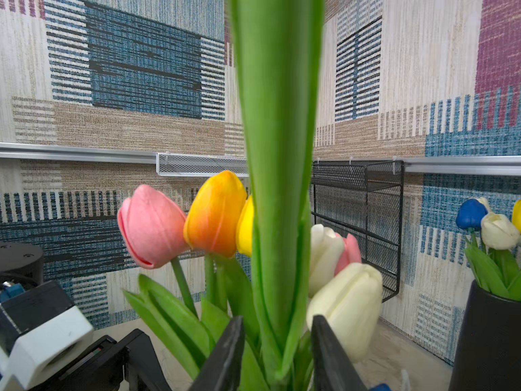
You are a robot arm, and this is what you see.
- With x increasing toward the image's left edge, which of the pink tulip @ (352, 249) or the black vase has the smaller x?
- the black vase
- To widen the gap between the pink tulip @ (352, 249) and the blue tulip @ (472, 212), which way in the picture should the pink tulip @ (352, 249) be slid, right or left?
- left
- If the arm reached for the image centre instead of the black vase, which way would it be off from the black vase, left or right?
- left
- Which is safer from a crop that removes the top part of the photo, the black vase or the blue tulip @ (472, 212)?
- the black vase
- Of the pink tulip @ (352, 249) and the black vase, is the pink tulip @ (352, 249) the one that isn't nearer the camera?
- no
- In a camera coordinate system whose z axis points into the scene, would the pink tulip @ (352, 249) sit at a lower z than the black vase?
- yes
